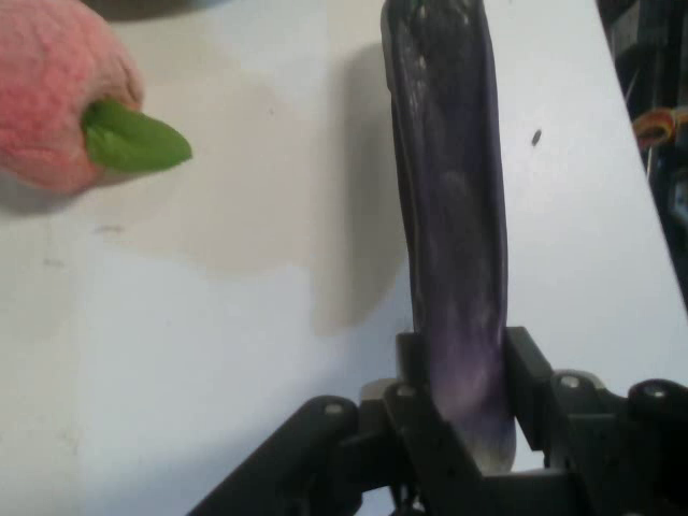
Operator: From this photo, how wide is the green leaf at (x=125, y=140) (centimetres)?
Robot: Approximately 2.4 centimetres.
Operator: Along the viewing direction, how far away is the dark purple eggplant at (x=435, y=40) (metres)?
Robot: Approximately 0.183 metres.
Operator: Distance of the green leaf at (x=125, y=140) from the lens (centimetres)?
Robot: Approximately 24.9 centimetres.
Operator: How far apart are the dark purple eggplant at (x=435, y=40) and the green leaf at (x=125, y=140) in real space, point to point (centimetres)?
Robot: Approximately 12.9 centimetres.
